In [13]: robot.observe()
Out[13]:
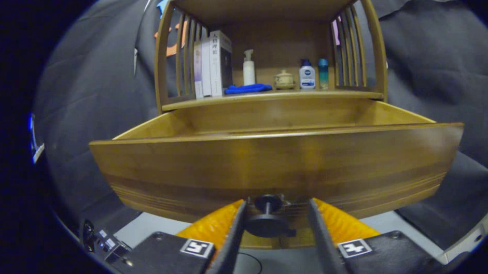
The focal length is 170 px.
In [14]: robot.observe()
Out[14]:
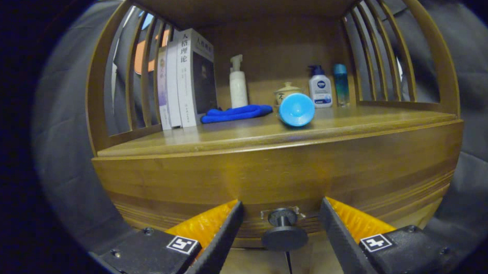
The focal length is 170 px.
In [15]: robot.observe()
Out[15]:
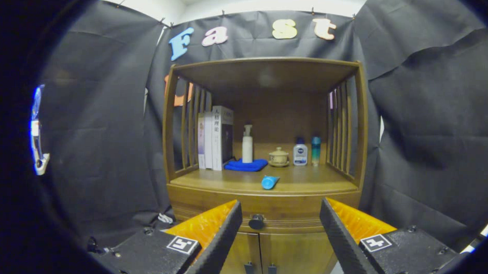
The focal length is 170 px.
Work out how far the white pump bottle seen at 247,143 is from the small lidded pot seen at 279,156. Approximately 14.6 cm.
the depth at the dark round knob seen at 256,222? Approximately 34.5 cm.
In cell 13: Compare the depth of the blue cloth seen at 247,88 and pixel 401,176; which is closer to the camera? Pixel 401,176.
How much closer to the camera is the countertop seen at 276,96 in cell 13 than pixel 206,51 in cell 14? 8.1 cm.
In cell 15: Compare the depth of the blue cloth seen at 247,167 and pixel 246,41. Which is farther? Pixel 246,41.
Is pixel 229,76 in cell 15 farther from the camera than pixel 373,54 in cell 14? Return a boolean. True
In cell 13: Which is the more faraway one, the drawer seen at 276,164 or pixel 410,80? Pixel 410,80.
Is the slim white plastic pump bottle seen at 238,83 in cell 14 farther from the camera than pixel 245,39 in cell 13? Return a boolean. False
